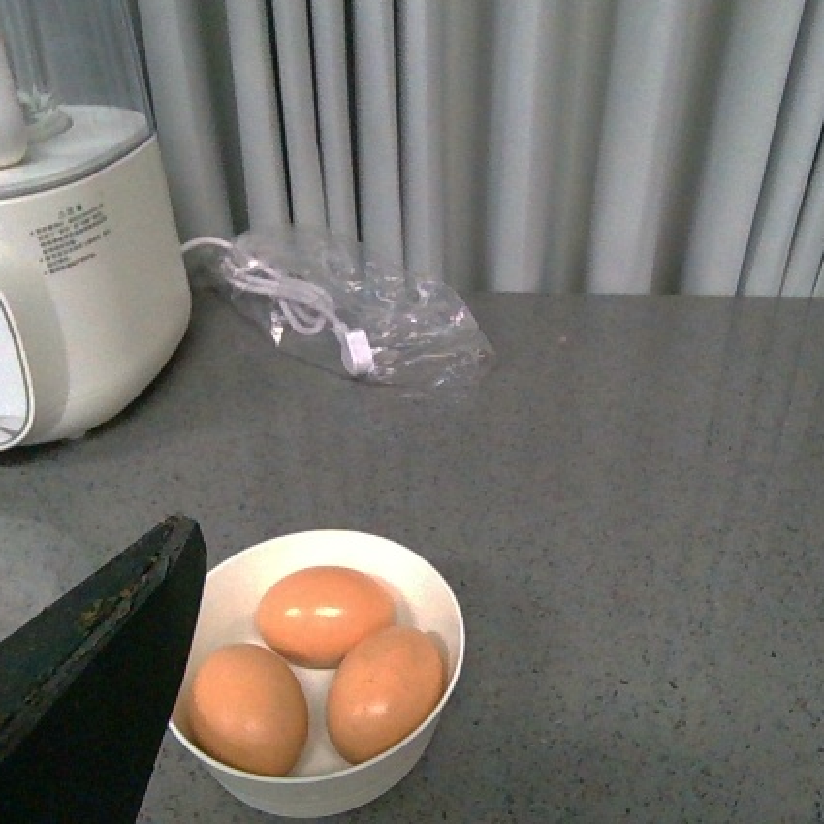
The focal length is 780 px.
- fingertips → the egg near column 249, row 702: 22.2 centimeters
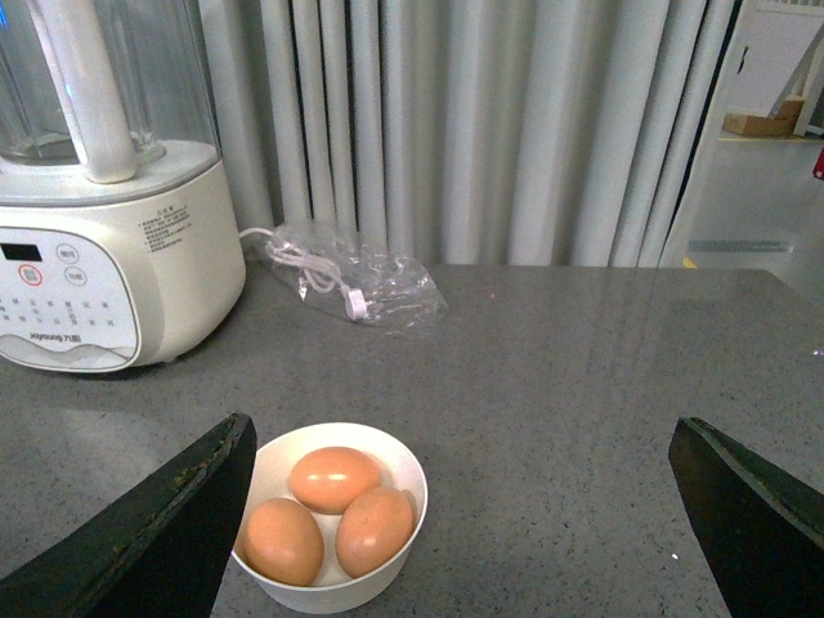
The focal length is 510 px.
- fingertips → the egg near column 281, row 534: 22.4 centimeters
